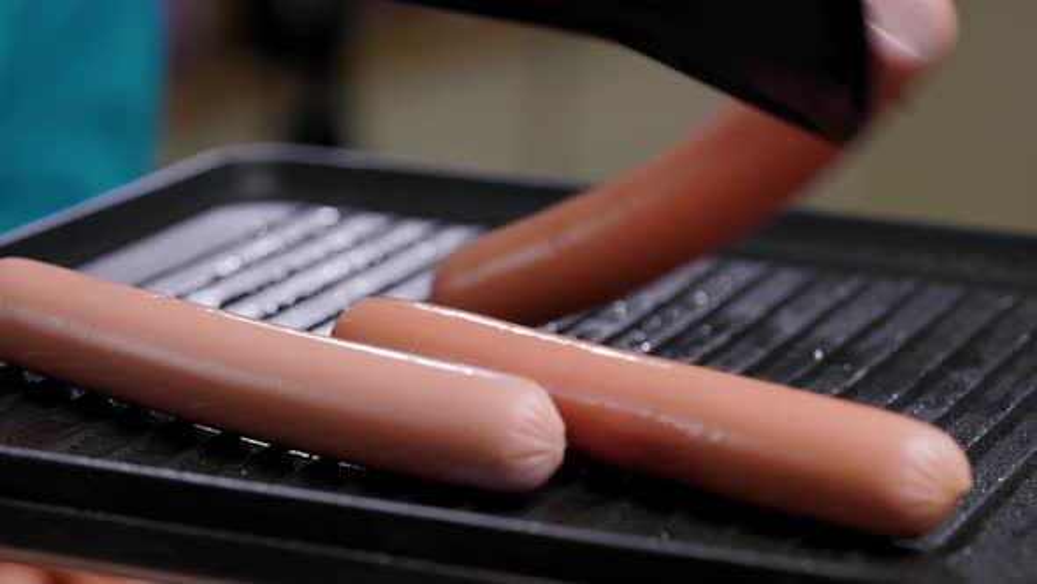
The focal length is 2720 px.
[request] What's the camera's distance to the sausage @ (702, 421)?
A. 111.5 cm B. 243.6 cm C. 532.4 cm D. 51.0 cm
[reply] D
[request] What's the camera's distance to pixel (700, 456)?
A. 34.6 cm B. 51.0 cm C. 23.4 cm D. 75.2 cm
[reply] B
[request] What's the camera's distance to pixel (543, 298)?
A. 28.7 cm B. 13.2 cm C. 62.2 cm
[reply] C
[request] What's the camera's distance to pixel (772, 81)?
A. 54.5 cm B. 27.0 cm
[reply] A
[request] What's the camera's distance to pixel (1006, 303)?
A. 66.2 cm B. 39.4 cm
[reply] A
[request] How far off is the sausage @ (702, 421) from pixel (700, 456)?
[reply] 0.7 cm
